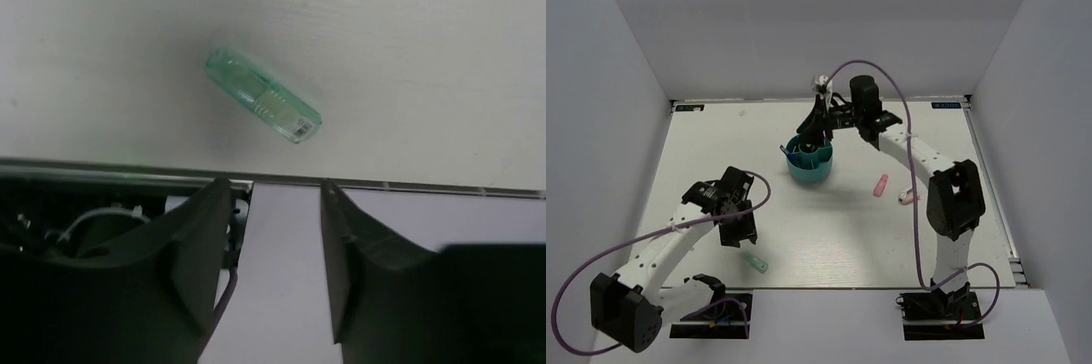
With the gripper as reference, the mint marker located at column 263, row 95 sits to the left.
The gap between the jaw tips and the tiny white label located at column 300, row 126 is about 9.6cm.
